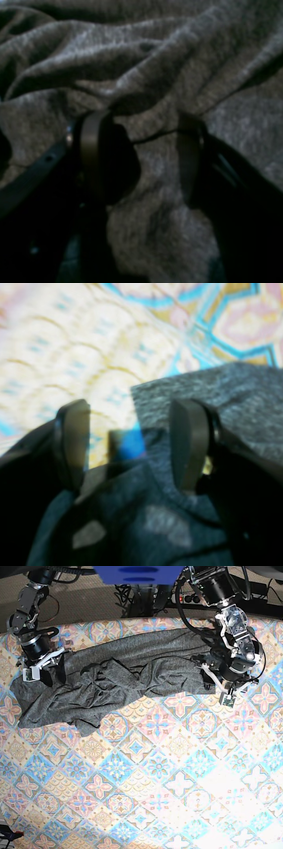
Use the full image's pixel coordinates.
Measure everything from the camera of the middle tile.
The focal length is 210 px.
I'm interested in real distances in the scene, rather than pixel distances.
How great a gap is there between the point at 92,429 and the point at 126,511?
0.050 m

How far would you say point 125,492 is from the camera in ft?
0.346

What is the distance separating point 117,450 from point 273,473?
81 mm

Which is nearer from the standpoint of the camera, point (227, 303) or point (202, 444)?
point (202, 444)

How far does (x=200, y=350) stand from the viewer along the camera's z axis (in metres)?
0.124

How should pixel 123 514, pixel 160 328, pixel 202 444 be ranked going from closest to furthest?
1. pixel 202 444
2. pixel 123 514
3. pixel 160 328

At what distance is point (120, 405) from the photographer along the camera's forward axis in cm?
12.4

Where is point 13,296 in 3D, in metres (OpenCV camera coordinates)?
(-0.076, -0.076, 0.125)

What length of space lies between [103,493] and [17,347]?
9.9 cm

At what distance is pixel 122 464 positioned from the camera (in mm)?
122

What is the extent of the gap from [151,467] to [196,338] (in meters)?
0.078

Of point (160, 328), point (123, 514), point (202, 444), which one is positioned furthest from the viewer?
point (160, 328)

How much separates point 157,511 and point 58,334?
0.113 metres

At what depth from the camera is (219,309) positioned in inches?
4.86

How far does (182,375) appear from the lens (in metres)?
0.124

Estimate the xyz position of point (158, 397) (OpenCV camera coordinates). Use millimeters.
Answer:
(10, -16, 123)

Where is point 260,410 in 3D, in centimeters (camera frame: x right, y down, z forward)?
(6.0, -0.7, 11.0)

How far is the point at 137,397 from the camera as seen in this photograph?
12.4 centimetres

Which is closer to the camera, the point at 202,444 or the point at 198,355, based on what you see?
the point at 202,444

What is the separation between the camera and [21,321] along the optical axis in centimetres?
12.5

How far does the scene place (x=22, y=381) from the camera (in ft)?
0.407

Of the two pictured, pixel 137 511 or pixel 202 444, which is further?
pixel 137 511

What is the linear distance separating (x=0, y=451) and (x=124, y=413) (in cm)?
7.7
